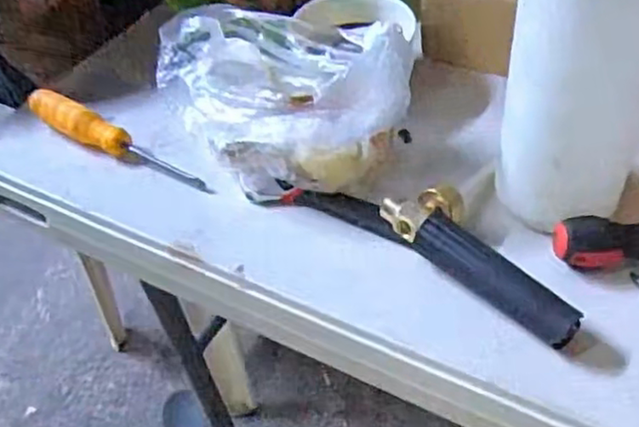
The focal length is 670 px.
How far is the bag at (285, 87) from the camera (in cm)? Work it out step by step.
Opposite edges: (158, 88), (411, 88)
Physical size ≈ 18.1 cm
Apparent size = 411 - 158 = 253 px
Distance from the camera = focal length · physical size / apparent size = 670 · 18.1 / 253 = 47.9 cm
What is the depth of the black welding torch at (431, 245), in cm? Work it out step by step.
Opposite edges: (277, 180), (578, 330)
Physical size ≈ 21.6 cm
Apparent size = √((578 - 277)² + (330 - 180)²) = 336 px
Distance from the camera = focal length · physical size / apparent size = 670 · 21.6 / 336 = 43.1 cm
